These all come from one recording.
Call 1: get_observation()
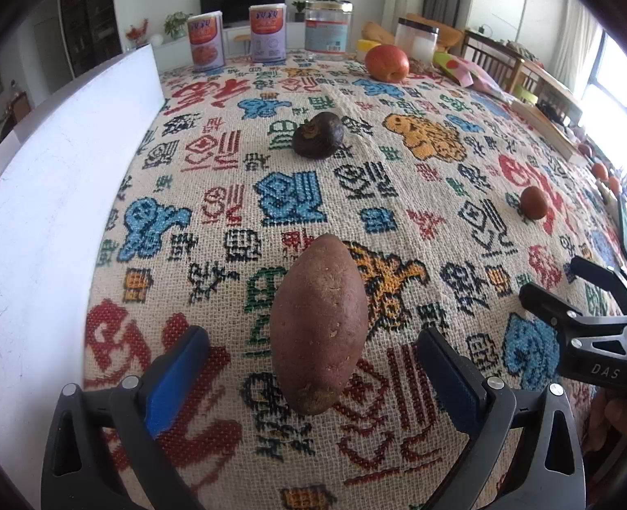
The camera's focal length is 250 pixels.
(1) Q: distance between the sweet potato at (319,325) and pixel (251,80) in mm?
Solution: ~354 mm
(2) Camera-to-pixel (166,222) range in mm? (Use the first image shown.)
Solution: 148 mm from the camera.
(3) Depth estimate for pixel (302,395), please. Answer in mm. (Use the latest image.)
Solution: Its depth is about 79 mm.
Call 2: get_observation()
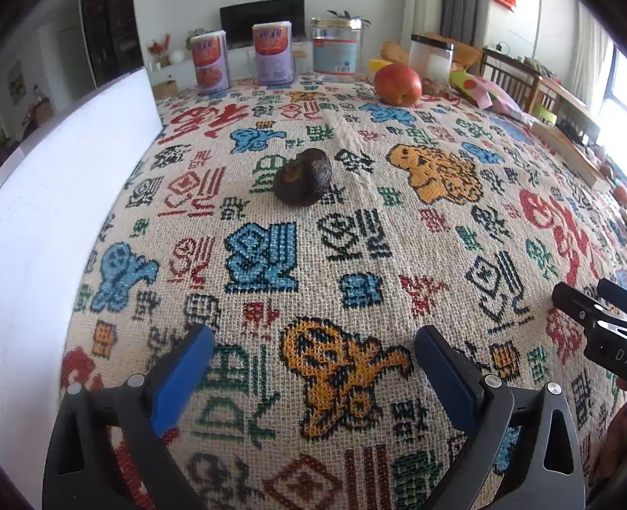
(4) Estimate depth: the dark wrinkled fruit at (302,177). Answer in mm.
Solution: 150 mm, roughly.
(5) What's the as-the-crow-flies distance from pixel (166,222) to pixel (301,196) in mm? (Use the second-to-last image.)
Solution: Close to 94 mm.
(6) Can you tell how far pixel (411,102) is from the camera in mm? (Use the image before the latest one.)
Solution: Roughly 272 mm.
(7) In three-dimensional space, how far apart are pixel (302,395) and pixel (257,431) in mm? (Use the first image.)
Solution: Approximately 36 mm.
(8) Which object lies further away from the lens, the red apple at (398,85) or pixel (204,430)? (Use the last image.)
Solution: The red apple at (398,85), it's more distant.
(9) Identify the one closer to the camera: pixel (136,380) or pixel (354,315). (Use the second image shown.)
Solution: Pixel (136,380) is closest.
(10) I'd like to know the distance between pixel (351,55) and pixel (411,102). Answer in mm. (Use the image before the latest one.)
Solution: Around 246 mm, point to point.
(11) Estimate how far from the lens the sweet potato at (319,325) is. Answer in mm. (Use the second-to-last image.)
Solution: Looks like 84 mm.
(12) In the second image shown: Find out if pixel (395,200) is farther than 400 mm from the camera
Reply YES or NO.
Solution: NO.
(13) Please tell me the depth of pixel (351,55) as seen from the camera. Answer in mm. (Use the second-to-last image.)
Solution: Maybe 396 mm.
